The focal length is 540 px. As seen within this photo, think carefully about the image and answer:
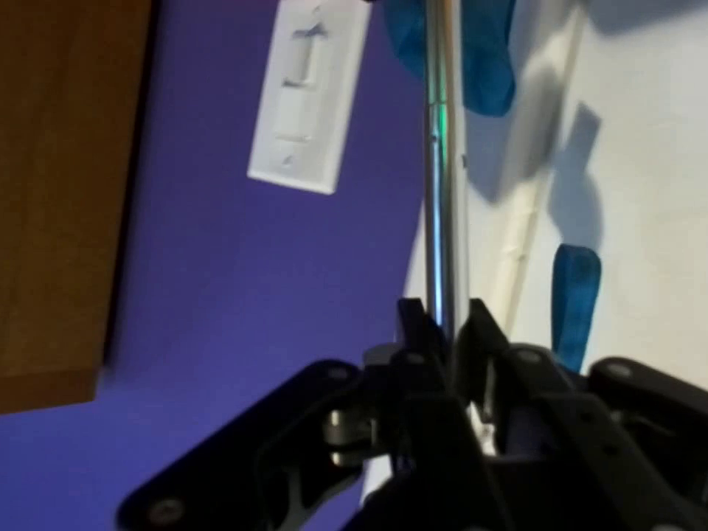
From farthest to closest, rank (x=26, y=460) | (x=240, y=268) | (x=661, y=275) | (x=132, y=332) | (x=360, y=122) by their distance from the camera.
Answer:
(x=26, y=460), (x=132, y=332), (x=240, y=268), (x=360, y=122), (x=661, y=275)

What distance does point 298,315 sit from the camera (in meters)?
0.40

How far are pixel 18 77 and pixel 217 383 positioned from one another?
0.913 feet

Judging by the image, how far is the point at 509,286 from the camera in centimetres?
28.9

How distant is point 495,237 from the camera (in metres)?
0.29

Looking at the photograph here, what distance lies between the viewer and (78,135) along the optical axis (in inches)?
17.30

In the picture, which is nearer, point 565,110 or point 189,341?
point 565,110

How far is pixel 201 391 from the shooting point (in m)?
0.46

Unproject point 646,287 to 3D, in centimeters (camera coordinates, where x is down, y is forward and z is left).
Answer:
(1.0, 25.9, -13.8)

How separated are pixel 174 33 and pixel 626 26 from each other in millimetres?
371

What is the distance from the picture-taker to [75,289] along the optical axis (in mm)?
455

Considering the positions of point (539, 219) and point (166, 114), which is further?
point (166, 114)

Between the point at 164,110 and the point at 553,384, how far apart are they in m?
0.46

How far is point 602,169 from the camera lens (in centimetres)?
27.1

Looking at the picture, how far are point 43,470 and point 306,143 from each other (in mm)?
516

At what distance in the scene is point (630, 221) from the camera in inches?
10.38

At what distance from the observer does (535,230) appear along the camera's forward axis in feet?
0.94

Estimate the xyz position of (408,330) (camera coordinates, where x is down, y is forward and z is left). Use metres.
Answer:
(0.017, 0.145, -0.014)

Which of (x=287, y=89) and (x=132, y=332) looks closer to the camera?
(x=287, y=89)

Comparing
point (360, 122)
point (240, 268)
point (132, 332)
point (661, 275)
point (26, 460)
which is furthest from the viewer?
point (26, 460)

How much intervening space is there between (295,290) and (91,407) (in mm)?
307

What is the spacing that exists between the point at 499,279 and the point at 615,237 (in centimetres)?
5.9

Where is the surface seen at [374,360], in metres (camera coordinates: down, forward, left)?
(0.023, 0.131, -0.005)
